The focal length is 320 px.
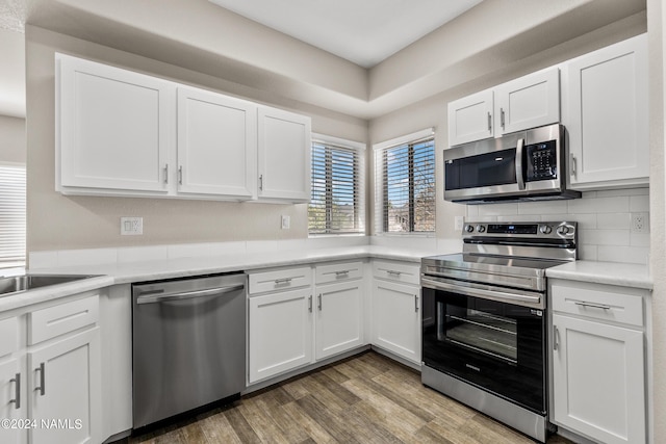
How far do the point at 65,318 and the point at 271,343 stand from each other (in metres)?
1.21

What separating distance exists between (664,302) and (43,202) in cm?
340

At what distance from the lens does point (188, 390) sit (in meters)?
1.91

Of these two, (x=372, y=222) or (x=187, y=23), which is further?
(x=372, y=222)

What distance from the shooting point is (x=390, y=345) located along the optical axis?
2.72 m

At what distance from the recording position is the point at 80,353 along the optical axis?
1545 millimetres

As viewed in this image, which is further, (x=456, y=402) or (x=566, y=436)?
(x=456, y=402)

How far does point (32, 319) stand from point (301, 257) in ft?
5.00

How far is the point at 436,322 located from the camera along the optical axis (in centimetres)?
226

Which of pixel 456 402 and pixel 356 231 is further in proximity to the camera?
pixel 356 231

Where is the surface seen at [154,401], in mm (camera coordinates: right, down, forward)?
(-1003, 1011, 1799)

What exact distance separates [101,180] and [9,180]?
3.86 meters

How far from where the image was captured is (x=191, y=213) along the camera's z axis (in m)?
2.58

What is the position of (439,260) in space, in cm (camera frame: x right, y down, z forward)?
(75, 27, 224)

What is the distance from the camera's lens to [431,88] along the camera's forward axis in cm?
295

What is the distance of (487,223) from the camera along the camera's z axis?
259 centimetres

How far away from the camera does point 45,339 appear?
1.38 meters

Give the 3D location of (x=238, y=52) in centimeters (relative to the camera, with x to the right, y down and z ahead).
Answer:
(-72, -129, 244)

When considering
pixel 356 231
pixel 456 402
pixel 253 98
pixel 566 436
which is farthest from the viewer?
pixel 356 231

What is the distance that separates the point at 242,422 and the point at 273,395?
35 cm

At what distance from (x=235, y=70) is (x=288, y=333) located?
6.95ft

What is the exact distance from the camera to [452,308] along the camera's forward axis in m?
2.19

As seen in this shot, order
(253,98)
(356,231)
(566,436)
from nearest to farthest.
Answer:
(566,436) → (253,98) → (356,231)
